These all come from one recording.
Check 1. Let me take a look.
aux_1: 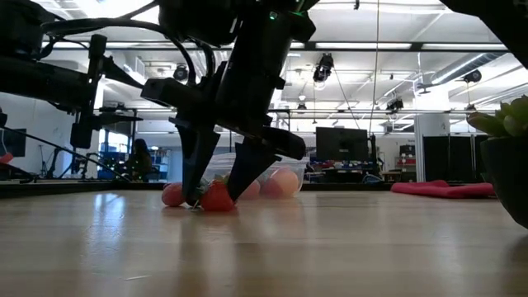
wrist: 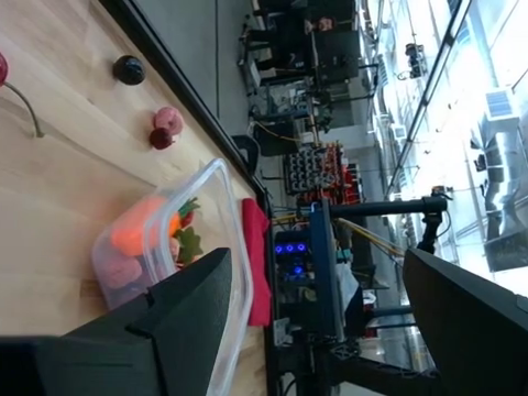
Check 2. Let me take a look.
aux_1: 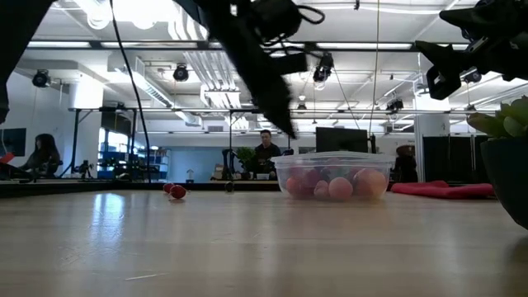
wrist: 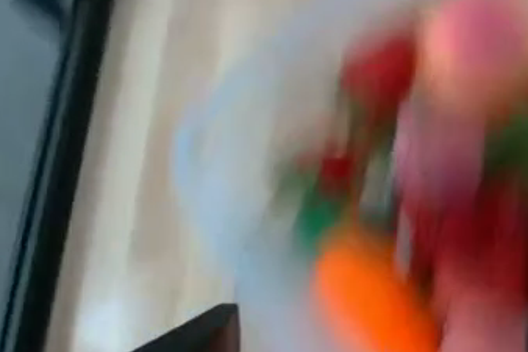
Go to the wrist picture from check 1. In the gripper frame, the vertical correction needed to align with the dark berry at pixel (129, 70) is 0.058 m up.
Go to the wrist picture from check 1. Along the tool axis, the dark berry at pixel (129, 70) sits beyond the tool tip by 0.233 m.
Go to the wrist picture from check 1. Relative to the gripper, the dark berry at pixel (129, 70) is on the left.
